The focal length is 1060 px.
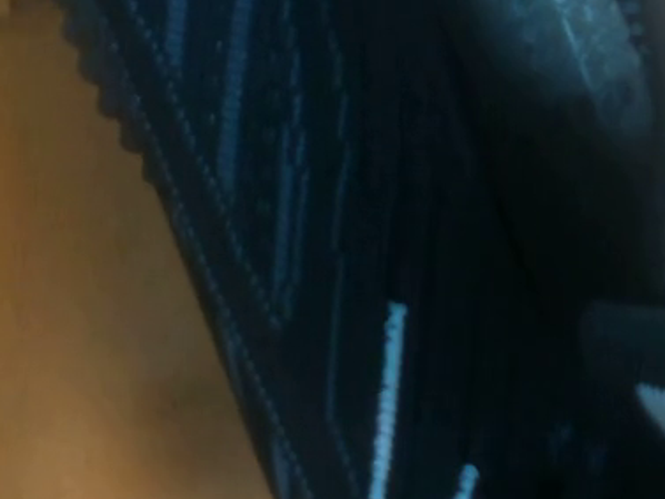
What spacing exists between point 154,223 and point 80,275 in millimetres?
25

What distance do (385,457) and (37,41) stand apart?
185 mm

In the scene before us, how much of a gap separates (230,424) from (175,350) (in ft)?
0.081

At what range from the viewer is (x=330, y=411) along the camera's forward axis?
0.462ft

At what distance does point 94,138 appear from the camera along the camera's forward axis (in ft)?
0.925

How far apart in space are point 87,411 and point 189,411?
0.027m

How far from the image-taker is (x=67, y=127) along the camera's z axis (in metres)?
0.280

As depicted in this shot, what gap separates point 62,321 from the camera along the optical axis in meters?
0.269

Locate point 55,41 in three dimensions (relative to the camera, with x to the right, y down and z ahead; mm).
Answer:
(-73, -55, 282)

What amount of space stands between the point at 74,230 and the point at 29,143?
25 mm

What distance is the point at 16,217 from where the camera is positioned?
0.886 ft

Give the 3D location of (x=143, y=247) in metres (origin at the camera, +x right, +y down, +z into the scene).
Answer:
(-0.050, -0.001, 0.281)

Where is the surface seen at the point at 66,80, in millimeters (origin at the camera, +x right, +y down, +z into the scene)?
(-70, -45, 282)

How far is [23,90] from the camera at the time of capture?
27.7 cm

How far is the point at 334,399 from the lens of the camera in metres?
0.141

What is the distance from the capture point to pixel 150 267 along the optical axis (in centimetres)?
28.1

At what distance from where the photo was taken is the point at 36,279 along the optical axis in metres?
0.268
